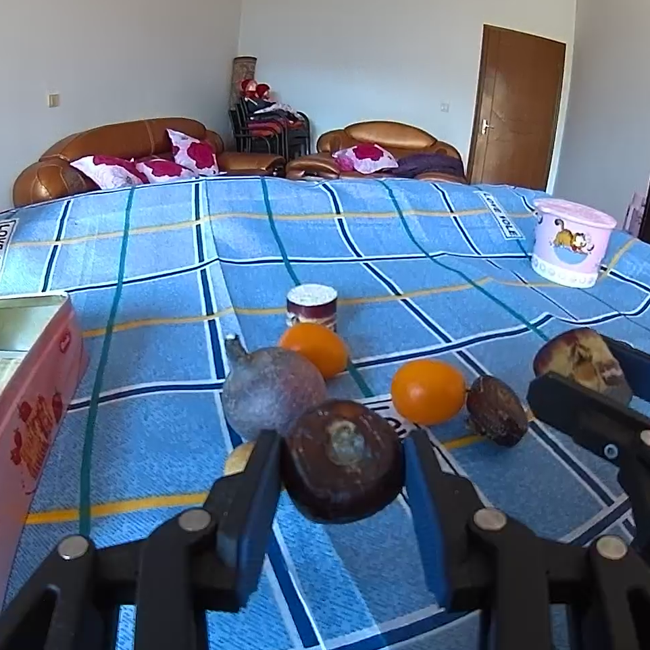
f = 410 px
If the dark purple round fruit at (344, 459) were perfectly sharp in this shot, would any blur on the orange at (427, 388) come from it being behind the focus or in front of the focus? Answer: behind the focus
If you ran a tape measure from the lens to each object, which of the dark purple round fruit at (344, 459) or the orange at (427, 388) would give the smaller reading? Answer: the dark purple round fruit
